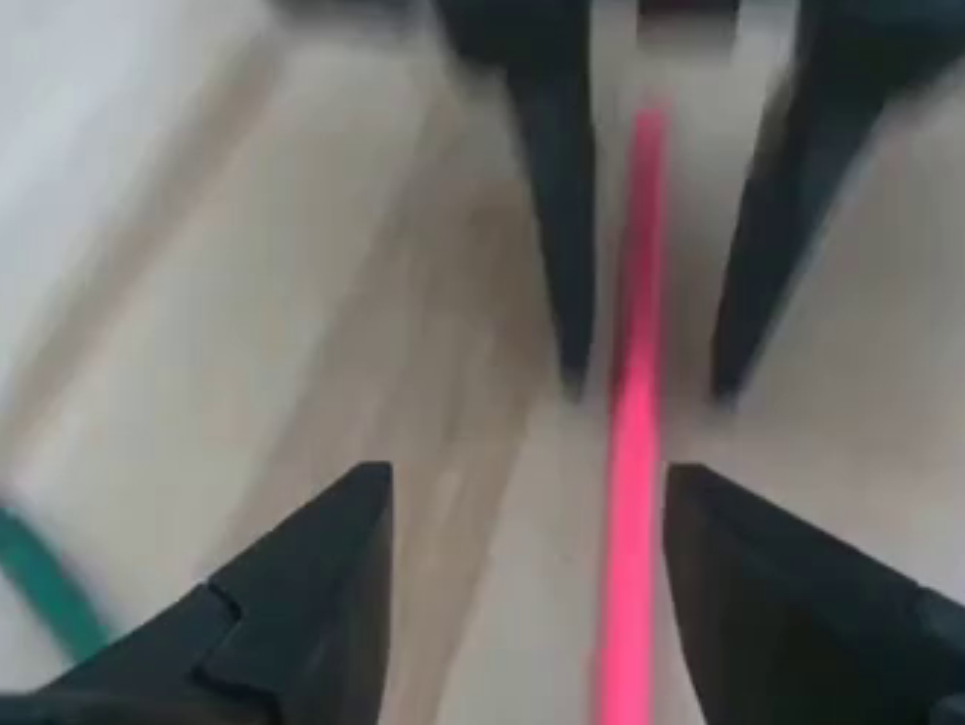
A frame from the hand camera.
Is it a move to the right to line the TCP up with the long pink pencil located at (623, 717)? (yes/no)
yes
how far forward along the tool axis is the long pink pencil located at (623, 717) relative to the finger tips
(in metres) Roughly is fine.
0.02
